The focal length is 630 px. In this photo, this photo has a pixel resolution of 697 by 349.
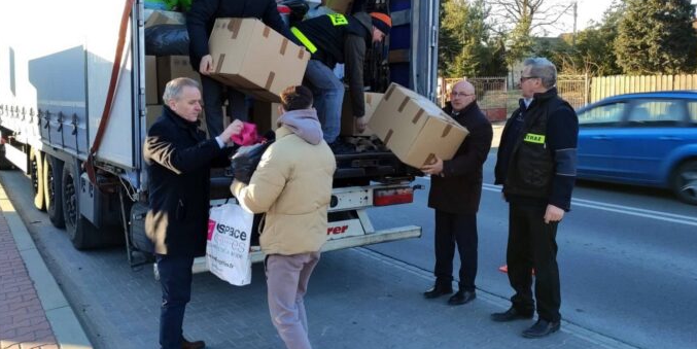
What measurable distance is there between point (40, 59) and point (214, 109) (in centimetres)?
335

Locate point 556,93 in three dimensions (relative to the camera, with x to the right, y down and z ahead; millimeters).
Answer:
(1359, -532, 4116)

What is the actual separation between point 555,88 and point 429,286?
2072 mm

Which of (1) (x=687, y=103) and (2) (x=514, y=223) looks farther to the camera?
(1) (x=687, y=103)

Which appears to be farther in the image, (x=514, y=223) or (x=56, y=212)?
(x=56, y=212)

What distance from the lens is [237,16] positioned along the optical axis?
4682 millimetres

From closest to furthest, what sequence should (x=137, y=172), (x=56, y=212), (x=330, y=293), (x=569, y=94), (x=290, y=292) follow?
1. (x=290, y=292)
2. (x=137, y=172)
3. (x=330, y=293)
4. (x=56, y=212)
5. (x=569, y=94)

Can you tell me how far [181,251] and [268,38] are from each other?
5.39 feet

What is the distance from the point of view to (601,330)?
4.39 meters

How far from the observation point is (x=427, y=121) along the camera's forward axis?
175 inches

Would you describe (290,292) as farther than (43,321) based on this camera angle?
No

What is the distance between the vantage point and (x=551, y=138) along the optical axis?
400 cm

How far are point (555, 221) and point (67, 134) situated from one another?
4.45 metres

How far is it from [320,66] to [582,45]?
30.7 m

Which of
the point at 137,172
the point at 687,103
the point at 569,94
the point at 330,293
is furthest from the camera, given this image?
the point at 569,94

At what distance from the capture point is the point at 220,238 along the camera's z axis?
11.6 ft

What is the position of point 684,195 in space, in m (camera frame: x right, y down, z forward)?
(4.75, 0.29, 8.90)

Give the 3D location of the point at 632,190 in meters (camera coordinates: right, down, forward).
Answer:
(4.59, 0.27, 10.19)

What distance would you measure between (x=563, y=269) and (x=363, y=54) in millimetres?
2745

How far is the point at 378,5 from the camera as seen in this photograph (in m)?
5.88

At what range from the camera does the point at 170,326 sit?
11.7ft

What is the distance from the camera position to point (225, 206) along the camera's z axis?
11.6 feet

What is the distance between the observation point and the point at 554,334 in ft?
13.9
